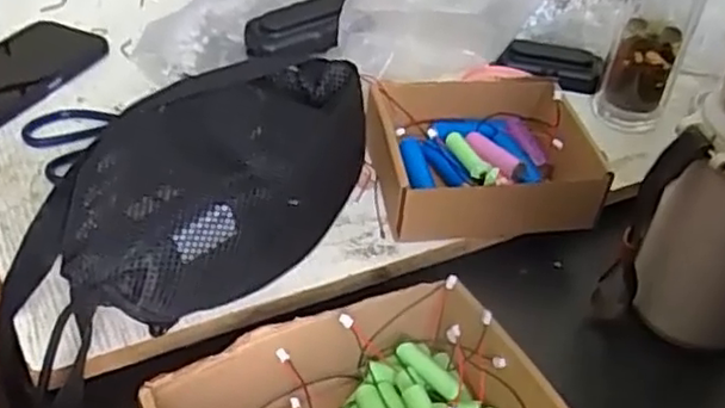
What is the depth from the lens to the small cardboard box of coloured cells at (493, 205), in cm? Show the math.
Opposite edges: (370, 164), (608, 164)
Actual size across the line of sight ≈ 18.6 cm
Size in pixels = 608 - 370 = 238 px
Focal length ≈ 760 px
Distance from the camera = focal length * actual size / size in pixels = 760 * 18.6 / 238 = 59.4 cm
